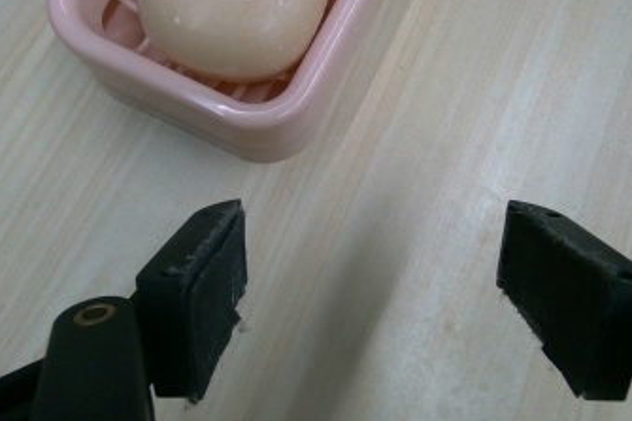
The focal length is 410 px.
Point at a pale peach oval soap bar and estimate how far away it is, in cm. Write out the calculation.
Location: (231, 25)
Edges: (146, 28), (316, 28)
Span in pixels = 316 - 146 = 170 px
Real span ≈ 4.9 cm
Depth = focal length * real span / span in pixels = 410 * 4.9 / 170 = 11.8 cm
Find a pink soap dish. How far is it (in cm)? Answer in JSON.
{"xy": [259, 119], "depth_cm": 11.8}
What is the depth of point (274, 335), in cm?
14.0
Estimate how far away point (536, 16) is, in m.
0.17
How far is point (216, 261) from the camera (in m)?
0.08
